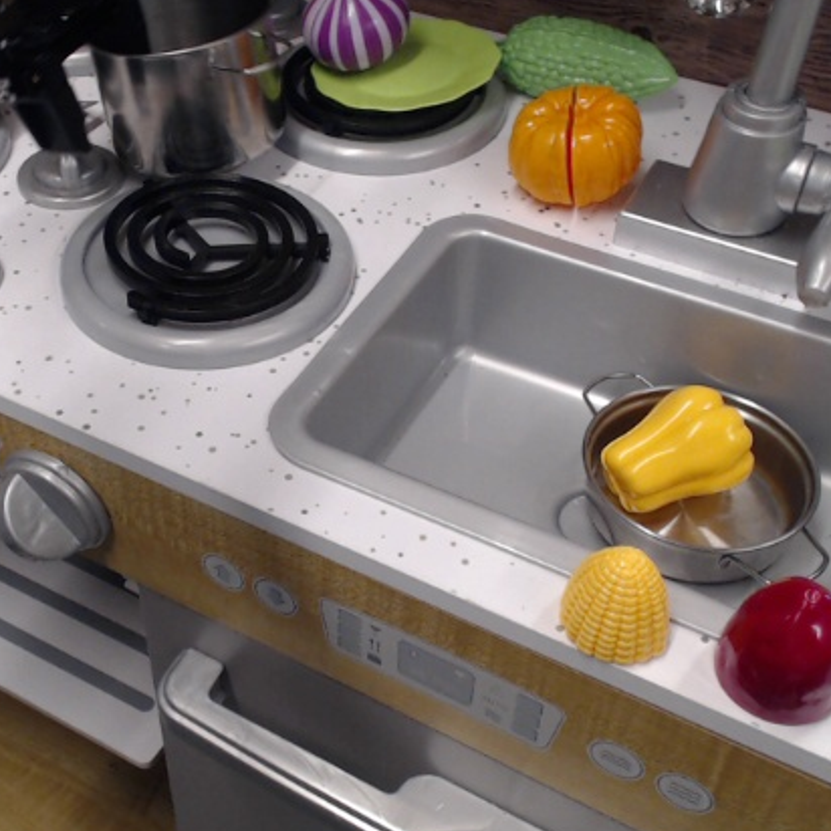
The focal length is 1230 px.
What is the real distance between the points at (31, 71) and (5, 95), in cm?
1.6
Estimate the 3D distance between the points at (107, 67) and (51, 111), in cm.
6.0
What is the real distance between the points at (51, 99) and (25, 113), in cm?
2.4
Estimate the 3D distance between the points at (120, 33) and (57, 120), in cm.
6.6
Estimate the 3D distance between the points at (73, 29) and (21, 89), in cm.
4.6
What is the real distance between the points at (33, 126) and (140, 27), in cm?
7.3
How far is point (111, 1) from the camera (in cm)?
56.9
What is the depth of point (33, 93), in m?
0.536
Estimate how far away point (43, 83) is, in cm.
52.9
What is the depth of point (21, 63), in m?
0.527
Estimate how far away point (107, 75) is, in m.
0.602
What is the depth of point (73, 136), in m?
0.551
